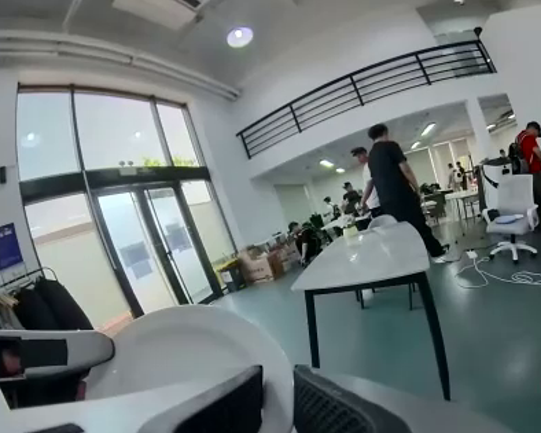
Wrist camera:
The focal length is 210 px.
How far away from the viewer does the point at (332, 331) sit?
150cm
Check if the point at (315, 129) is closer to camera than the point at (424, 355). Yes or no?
no
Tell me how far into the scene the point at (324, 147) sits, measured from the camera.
467cm
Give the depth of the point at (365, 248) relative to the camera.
116cm
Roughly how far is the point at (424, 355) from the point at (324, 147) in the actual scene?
448cm
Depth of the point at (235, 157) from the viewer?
511cm
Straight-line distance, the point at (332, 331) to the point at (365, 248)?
85cm
